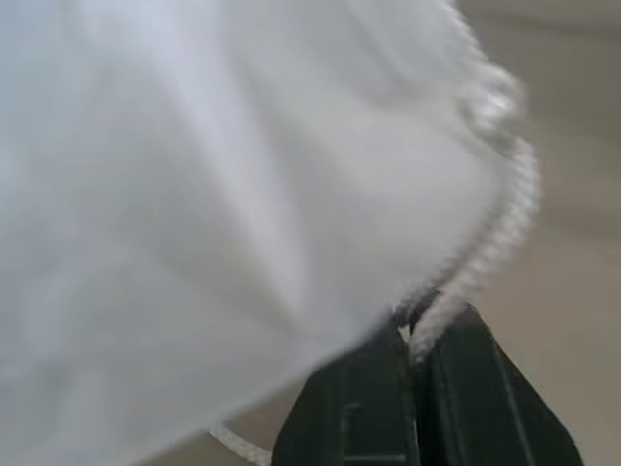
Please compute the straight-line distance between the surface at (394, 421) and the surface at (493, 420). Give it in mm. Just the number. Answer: 11
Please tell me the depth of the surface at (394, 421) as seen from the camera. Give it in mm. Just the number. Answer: 63
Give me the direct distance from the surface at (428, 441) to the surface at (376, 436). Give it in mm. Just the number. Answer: 10
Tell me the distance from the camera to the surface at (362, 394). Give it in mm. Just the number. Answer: 66
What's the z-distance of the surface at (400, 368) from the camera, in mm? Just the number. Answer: 69
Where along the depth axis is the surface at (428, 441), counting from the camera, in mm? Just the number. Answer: 68
